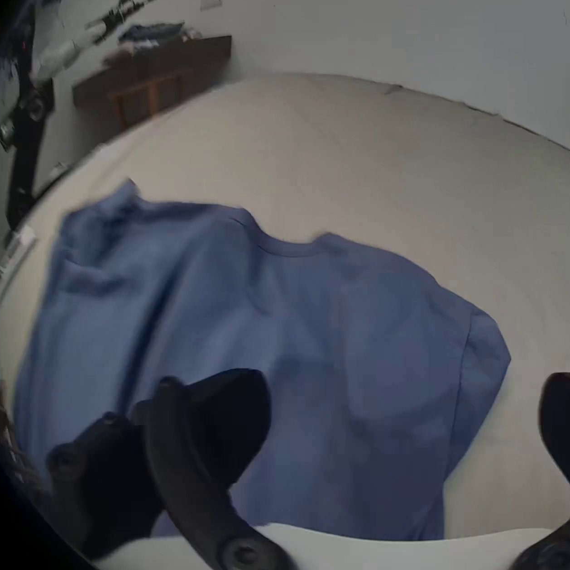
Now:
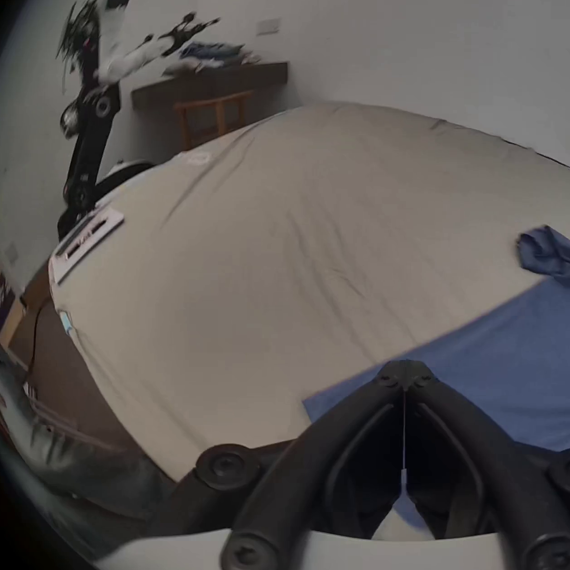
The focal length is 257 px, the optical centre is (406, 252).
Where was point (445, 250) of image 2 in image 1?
[389, 242]
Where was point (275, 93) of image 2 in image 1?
[217, 69]
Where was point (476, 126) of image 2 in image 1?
[436, 93]
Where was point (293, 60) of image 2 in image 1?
[236, 33]
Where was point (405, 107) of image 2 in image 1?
[357, 74]
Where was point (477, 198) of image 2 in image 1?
[436, 167]
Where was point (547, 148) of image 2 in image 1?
[515, 115]
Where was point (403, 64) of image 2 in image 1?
[354, 28]
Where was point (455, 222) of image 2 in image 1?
[406, 201]
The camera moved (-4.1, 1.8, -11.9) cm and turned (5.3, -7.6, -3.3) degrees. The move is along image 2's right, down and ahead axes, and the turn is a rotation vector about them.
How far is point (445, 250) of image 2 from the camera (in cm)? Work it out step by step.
Match in image 1: (389, 242)
Lens distortion: small
Without the rotation = (389, 242) rotated by (-5.3, 7.6, 3.3) degrees = (423, 266)
Parallax in x = 423 - 445 = -22 px
Pixels from centre = 423 - 406 = 17 px
Depth = (focal length * move right - pixels from centre * move ahead) / parallax = (257 * (-4.1) - 17 * (-11.9)) / (-22) = (-1053.7 - (-202.3)) / (-22) = -851.4 / (-22) = 38.7 cm
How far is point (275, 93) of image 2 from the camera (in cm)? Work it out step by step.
Match in image 1: (217, 69)
Lens distortion: too large to triangulate
Depth by eye: about 126.1 cm
